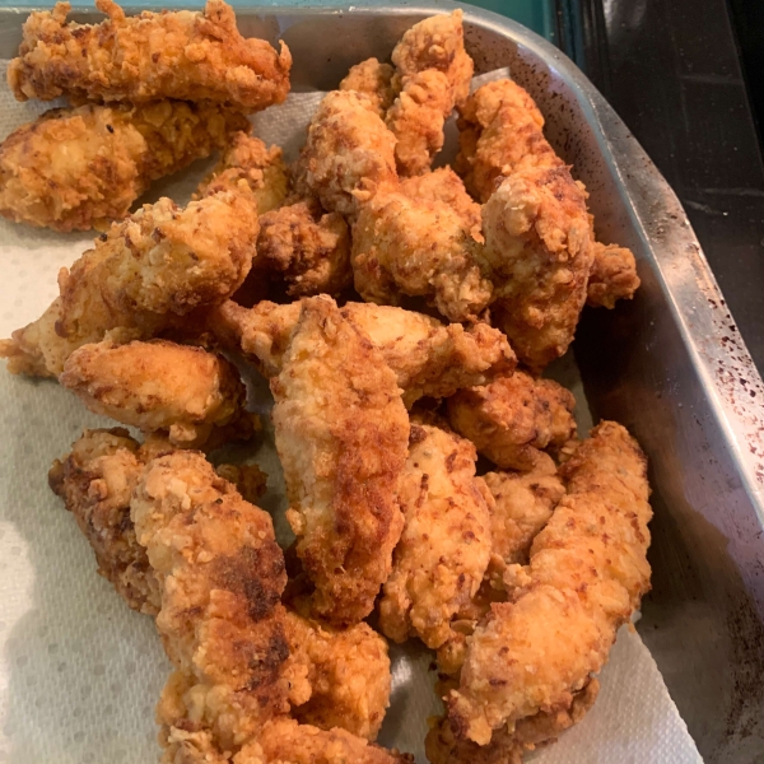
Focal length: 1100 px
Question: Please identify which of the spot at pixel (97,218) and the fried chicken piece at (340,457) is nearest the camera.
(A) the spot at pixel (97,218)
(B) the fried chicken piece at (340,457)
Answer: B

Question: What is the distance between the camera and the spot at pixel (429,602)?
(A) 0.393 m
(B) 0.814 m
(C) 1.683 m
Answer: A

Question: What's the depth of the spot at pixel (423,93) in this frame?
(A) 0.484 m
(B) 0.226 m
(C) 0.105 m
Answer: A

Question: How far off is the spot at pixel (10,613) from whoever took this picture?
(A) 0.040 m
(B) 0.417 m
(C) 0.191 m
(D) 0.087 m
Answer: B

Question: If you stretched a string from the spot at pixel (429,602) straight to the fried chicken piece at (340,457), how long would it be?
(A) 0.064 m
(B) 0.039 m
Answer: A

